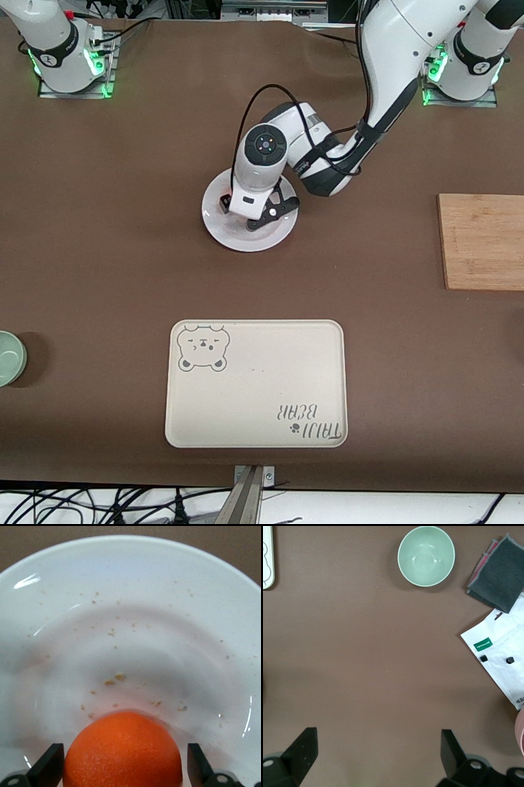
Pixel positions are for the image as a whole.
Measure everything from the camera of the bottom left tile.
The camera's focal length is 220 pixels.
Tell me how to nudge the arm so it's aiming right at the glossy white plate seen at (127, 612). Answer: To aim the arm at the glossy white plate seen at (127, 612), jog it 0.00 m to the right and 0.10 m up.
